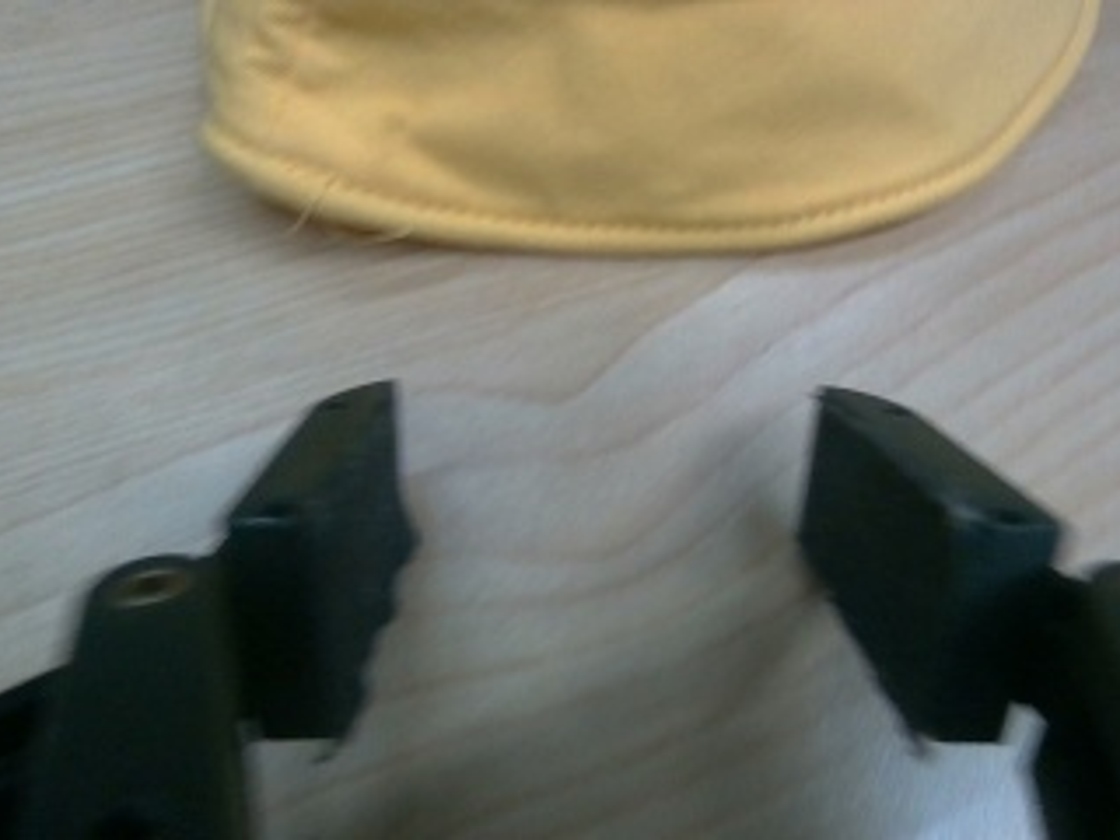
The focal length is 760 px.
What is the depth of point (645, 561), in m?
0.108
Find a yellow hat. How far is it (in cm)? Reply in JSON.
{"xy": [495, 124], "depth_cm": 11.4}
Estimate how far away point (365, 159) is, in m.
0.115
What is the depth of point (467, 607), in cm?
10.5
